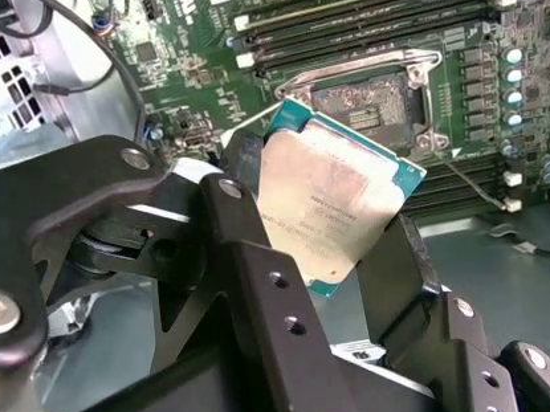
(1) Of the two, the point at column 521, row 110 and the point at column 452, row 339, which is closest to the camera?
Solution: the point at column 452, row 339
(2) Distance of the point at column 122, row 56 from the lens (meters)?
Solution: about 0.328 m
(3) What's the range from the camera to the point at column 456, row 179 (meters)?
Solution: about 0.358 m
